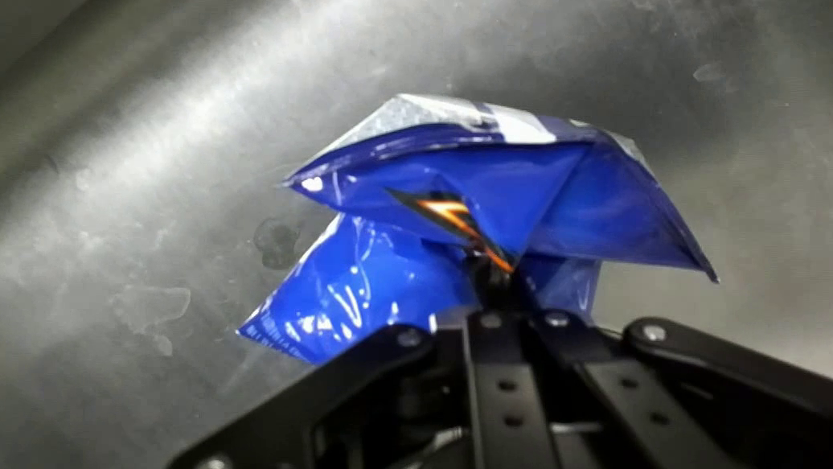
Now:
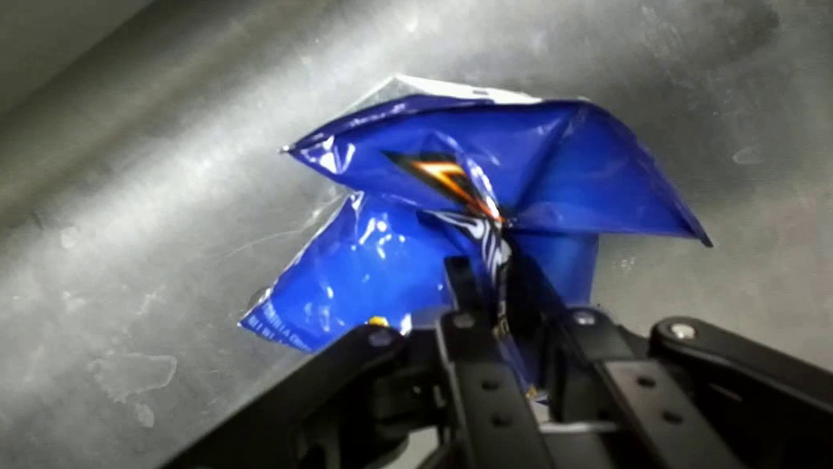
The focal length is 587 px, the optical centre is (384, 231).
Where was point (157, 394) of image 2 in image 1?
[174, 325]
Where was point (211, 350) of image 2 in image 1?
[221, 281]
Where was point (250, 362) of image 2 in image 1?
[258, 291]
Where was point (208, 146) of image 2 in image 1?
[209, 86]
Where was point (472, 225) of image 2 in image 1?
moved
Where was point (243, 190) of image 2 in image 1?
[243, 127]
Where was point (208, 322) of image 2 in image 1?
[218, 255]
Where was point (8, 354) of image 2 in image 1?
[34, 291]
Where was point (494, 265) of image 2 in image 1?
hidden
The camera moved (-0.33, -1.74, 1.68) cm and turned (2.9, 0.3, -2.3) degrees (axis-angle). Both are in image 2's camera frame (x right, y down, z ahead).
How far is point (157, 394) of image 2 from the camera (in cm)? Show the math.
Same point in image 1: (174, 325)
Lens distortion: small
With the camera's turn undone = (174, 325) rotated by (-2.9, -0.3, 2.3) degrees = (164, 347)
Disparity in y = 347 - 394 = -47 px
Pixels from centre = 347 - 231 = 116 px
Depth = (focal length · move down - pixels from centre · move ahead) / disparity = (587 · (-1.74) - 116 · 1.68) / (-47) = (-1021.38 - 194.88) / (-47) = -1216.26 / (-47) = 25.9 cm
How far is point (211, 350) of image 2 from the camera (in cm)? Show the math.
Same point in image 1: (221, 281)
Lens distortion: small
With the camera's turn undone = (221, 281) rotated by (-2.9, -0.3, 2.3) degrees = (214, 304)
Disparity in y = 304 - 350 = -46 px
Pixels from centre = 304 - 231 = 73 px
Depth = (focal length · move down - pixels from centre · move ahead) / disparity = (587 · (-1.74) - 73 · 1.68) / (-46) = (-1021.38 - 122.64) / (-46) = -1144.02 / (-46) = 24.9 cm
